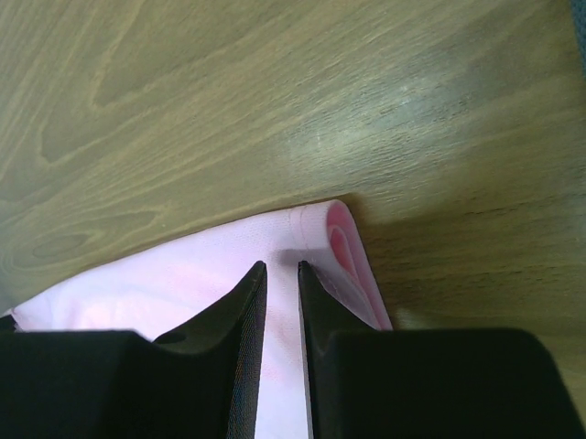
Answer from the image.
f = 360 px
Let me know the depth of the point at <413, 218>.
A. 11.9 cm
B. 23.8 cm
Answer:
A.
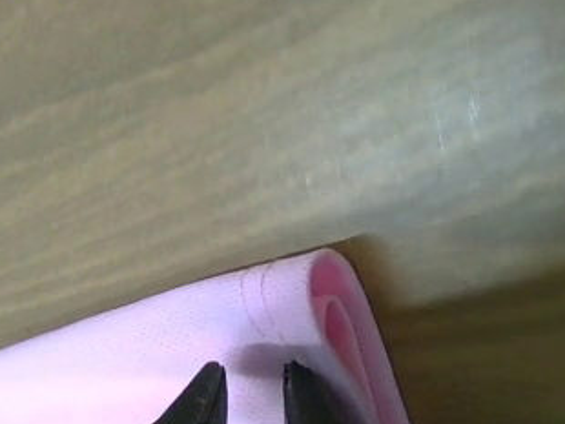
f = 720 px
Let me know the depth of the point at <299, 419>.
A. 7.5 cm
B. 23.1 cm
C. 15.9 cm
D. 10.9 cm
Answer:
D.
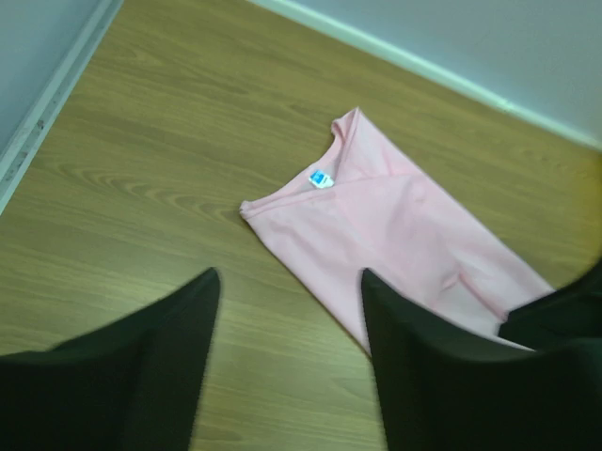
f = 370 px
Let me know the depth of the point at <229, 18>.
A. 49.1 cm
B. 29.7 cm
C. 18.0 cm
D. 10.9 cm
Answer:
A.
